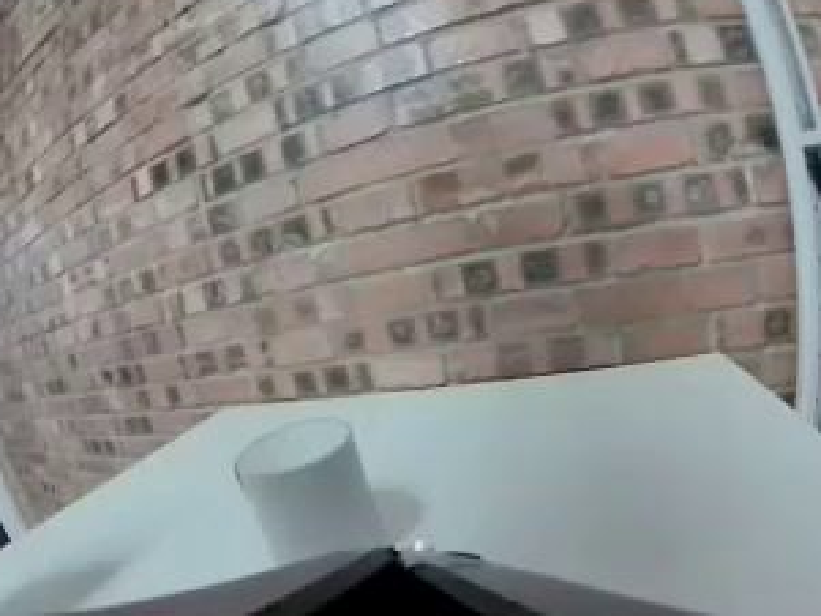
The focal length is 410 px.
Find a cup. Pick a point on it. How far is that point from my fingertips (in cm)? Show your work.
Where the fingertips would meet: pixel (369, 541), depth ≈ 10.7 cm
Cup: pixel (304, 486), depth ≈ 24.1 cm
Forward = object depth - fingertip depth = 24.1 - 10.7 = 13.4 cm
Right of the fingertips ≈ -4.9 cm
Down from the fingertips ≈ 3.1 cm
Distance = sqrt(forward^2 + right^2 + down^2) = sqrt(13.4^2 + (-4.9)^2 + 3.1^2) = 14.6 cm
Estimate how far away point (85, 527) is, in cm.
38.1
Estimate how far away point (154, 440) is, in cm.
86.7
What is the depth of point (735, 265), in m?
0.432
